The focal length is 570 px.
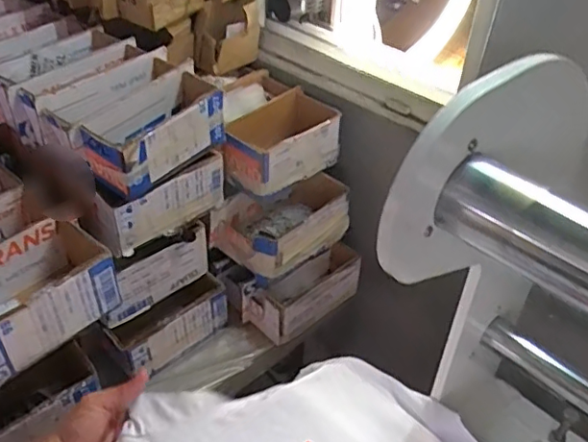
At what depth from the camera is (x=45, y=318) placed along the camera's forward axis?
1.739 ft

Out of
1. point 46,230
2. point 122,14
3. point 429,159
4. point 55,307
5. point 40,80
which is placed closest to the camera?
point 429,159

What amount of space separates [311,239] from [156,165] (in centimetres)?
23.2

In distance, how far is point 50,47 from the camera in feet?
2.448

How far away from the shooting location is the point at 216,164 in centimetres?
69.3

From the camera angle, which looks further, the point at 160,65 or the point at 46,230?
the point at 160,65

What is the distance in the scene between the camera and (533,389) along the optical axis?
0.706 meters

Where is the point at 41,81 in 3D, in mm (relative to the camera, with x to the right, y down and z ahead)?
(-295, -164, 670)

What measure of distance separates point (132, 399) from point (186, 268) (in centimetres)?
20.6

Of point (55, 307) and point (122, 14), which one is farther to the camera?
point (122, 14)

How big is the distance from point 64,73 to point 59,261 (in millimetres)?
236

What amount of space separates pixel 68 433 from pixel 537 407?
540mm

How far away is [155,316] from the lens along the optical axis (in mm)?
737

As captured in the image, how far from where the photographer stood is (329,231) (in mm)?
767

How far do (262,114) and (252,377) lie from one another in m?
0.355

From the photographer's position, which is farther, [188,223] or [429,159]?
[188,223]

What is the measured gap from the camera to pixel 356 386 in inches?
22.95

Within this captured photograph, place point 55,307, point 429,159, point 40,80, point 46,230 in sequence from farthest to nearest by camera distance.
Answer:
1. point 40,80
2. point 46,230
3. point 55,307
4. point 429,159

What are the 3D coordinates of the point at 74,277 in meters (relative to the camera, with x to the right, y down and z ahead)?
(-0.209, 0.054, 0.545)

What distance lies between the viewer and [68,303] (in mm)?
551

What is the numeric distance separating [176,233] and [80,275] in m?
0.162

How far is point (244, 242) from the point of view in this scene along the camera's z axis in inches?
29.41

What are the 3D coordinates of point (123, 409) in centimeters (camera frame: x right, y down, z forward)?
(-16.7, 18.5, 56.1)
